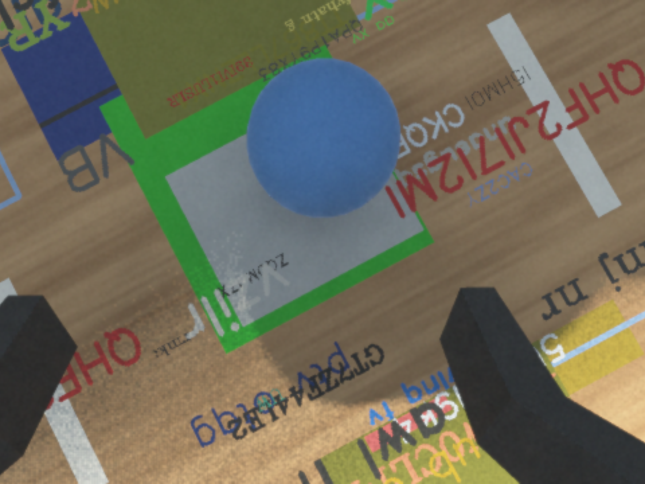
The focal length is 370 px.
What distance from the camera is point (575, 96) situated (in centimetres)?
12.4

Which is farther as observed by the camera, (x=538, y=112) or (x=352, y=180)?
(x=538, y=112)

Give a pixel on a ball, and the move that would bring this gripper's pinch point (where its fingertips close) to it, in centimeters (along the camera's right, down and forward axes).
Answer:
(323, 137), offset (1.7, -4.2, -1.6)

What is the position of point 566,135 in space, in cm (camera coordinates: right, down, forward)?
(7.7, -3.4, 12.3)

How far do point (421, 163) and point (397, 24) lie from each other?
0.05 m

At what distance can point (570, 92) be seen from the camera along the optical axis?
124 mm

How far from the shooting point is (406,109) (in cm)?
12.1

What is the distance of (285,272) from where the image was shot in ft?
0.38

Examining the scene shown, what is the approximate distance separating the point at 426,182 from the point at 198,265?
0.251ft

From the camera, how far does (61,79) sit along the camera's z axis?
0.382 ft

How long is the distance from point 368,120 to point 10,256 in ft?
0.39

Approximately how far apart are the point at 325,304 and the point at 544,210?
7.5cm

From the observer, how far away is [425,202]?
0.12m

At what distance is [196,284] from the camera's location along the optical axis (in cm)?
11.5

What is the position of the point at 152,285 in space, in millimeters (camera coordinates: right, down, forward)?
(-54, 14, 114)

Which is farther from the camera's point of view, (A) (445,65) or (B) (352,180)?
(A) (445,65)

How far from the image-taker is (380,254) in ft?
0.39
